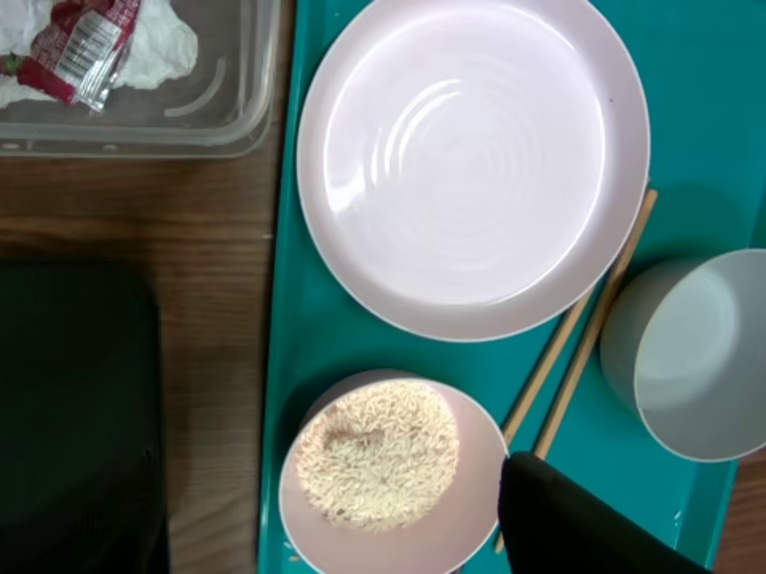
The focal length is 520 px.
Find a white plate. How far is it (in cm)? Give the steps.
Location: (476, 144)
Opposite edges: (299, 170), (647, 170)
Size in pixels = 647 - 299 = 348 px
True size ≈ 18.4 cm
Distance from the camera = focal length · true size / size in pixels = 520 · 18.4 / 348 = 27.5 cm
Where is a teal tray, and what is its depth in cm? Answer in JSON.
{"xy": [738, 58], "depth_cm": 28.9}
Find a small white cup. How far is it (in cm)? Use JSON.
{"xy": [717, 335], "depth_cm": 32.3}
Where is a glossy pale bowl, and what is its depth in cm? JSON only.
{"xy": [422, 549], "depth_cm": 29.1}
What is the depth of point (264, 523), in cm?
29.9
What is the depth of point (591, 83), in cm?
26.9
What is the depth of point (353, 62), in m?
0.249
